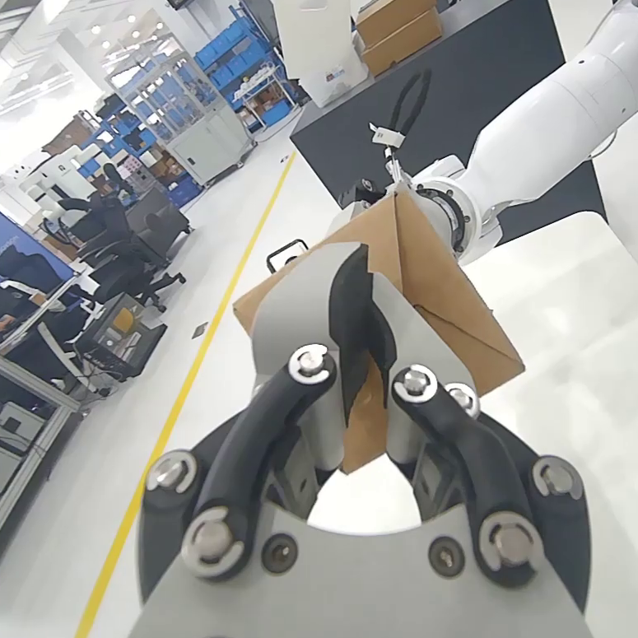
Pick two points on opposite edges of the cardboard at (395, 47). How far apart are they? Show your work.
Real size: about 21.3 cm
Opposite edges: (366, 65), (440, 20)
Size in pixels = sqrt((440 - 366)^2 + (65 - 20)^2) = 87 px
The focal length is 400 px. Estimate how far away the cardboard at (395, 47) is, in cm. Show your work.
Depth = focal length * real size / size in pixels = 400 * 21.3 / 87 = 97.9 cm
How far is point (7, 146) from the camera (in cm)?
611.7
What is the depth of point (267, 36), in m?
6.526
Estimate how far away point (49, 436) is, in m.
2.492
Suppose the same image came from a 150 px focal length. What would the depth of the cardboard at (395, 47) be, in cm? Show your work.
Depth = focal length * real size / size in pixels = 150 * 21.3 / 87 = 36.7 cm
